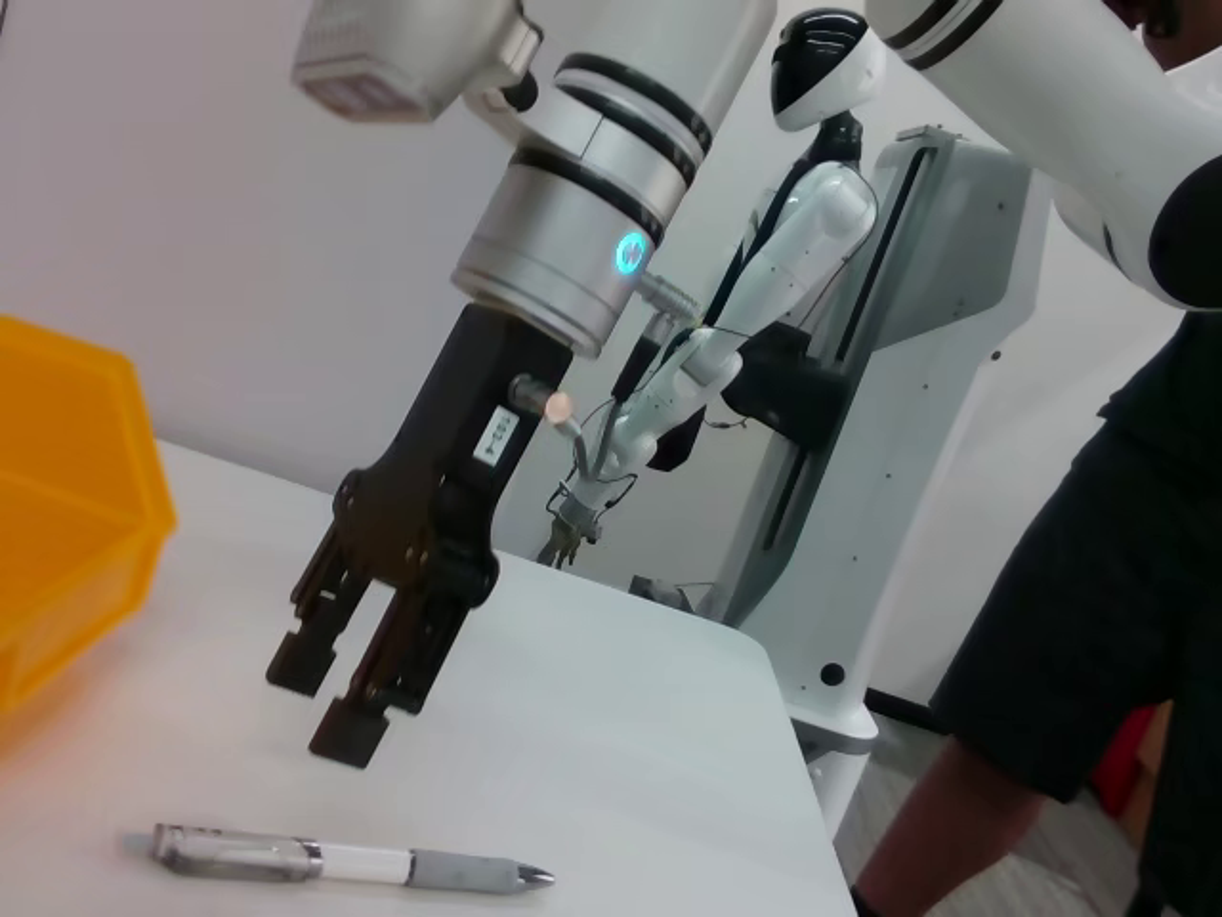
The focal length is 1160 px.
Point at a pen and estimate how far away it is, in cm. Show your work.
Position in the image: (188, 851)
Edge pixels: (153, 847), (545, 887)
Span in the image = √((545 − 153)² + (887 − 847)²) = 394 px
True span ≈ 13.6 cm
Distance = focal length × true span ÷ span in the image = 1160 × 13.6 ÷ 394 = 40.0 cm
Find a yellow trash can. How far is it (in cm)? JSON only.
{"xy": [86, 511], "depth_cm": 46.2}
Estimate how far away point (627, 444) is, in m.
1.928
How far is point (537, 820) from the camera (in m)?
0.470
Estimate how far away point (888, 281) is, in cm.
197.2
